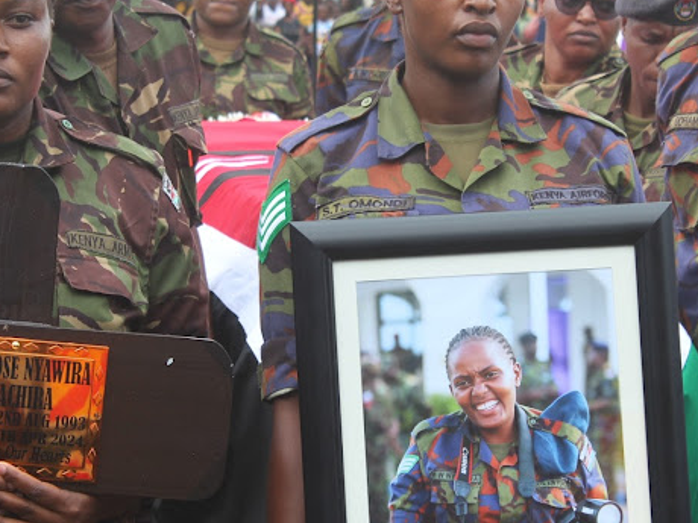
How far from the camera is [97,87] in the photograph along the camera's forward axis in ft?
14.1

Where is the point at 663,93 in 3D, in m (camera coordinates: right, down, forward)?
(0.85, -0.46, 3.90)

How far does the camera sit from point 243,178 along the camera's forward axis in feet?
15.3

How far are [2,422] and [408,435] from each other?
65cm

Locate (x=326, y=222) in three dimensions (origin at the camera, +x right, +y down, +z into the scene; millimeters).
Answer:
(-35, -64, 2315)

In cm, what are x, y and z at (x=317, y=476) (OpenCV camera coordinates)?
(-5, 34, 225)

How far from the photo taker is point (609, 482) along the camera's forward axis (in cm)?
229

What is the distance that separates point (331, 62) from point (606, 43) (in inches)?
53.0

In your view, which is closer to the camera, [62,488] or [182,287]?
[62,488]

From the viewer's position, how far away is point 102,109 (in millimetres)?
4300

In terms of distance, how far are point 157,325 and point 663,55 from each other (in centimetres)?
188

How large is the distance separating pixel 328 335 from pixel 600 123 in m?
0.83

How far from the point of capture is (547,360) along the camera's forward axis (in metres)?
2.30

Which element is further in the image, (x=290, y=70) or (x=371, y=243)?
(x=290, y=70)

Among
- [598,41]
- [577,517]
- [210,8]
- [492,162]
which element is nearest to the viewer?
[577,517]

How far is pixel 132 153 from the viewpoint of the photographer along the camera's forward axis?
2.91 m

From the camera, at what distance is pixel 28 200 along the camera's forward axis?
92.9 inches

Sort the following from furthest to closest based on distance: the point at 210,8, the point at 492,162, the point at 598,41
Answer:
the point at 210,8 > the point at 598,41 > the point at 492,162

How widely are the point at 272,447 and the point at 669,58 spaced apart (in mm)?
1968

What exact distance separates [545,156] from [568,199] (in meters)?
0.13

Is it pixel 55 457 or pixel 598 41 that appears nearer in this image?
pixel 55 457

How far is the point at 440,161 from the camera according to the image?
8.94 ft

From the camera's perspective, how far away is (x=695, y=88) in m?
3.73
